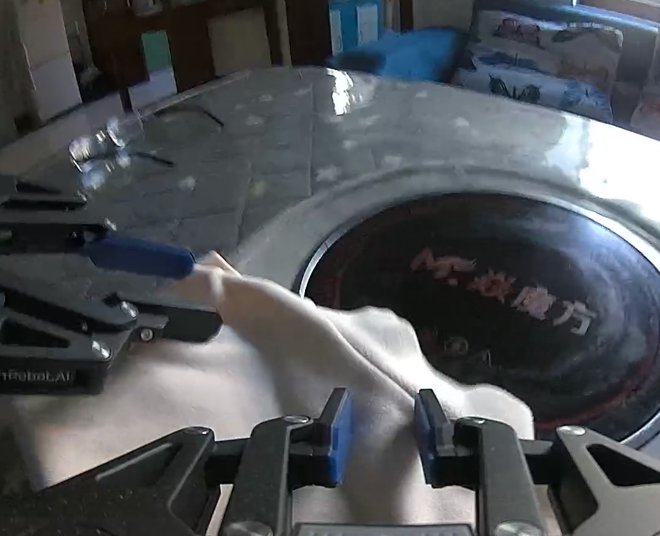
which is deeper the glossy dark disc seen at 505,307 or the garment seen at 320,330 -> glossy dark disc
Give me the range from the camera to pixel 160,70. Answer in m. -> 3.735
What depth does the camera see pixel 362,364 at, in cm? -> 16.8
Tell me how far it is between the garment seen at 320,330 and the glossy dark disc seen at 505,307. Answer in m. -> 0.114
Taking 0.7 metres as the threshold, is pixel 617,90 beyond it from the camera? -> Yes
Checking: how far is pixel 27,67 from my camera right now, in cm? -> 324.0
